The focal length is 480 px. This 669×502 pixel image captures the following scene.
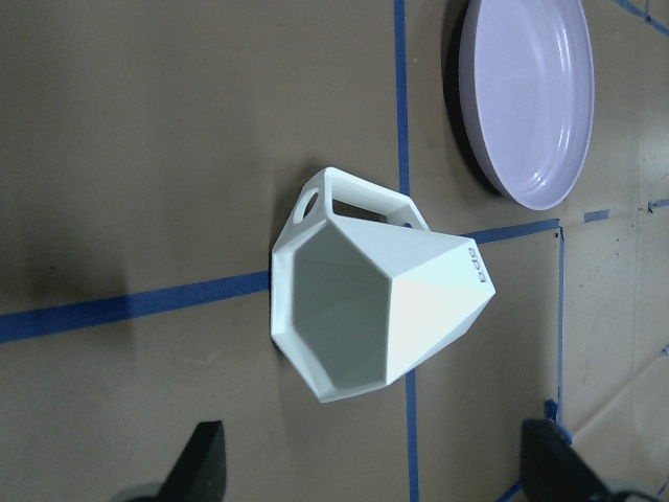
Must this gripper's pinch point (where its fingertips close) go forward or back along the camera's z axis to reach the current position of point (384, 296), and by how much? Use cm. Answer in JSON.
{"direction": "forward", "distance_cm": 3.2}

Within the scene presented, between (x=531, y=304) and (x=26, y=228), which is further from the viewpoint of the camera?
(x=531, y=304)

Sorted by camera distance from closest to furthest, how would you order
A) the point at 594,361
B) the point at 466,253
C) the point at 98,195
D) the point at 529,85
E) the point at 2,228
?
the point at 2,228, the point at 98,195, the point at 466,253, the point at 529,85, the point at 594,361

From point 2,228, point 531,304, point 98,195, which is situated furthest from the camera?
point 531,304

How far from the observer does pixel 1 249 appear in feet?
0.54

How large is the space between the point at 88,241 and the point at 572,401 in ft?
1.68

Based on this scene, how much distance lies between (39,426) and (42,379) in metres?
0.02

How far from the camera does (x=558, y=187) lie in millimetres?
415

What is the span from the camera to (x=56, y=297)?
0.577 ft

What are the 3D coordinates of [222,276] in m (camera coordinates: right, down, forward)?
(-0.054, 0.012, 0.221)

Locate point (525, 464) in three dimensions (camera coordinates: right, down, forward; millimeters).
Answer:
(55, 63, 142)

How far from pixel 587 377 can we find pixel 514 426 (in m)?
0.17

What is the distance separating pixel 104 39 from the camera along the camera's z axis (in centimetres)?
18.1

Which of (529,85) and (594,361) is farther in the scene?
(594,361)

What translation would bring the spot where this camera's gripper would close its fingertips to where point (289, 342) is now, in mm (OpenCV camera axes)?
(-36, -13, 75)

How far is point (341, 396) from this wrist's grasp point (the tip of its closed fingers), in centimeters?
5.4

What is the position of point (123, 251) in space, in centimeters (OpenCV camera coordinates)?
(-8.5, 0.1, 19.1)

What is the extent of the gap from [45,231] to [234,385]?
4.21 inches

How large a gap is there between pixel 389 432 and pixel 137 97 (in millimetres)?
242

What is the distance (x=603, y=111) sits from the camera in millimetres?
533

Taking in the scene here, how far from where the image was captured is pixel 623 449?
2.166ft

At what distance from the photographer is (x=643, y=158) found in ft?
2.10

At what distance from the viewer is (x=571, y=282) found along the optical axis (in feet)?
1.64

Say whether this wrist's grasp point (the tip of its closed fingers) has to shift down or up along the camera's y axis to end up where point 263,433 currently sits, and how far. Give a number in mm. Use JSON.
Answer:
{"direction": "down", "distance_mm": 34}

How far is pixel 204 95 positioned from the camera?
211 millimetres

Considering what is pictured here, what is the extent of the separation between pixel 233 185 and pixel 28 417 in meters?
0.12

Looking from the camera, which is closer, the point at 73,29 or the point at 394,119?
the point at 73,29
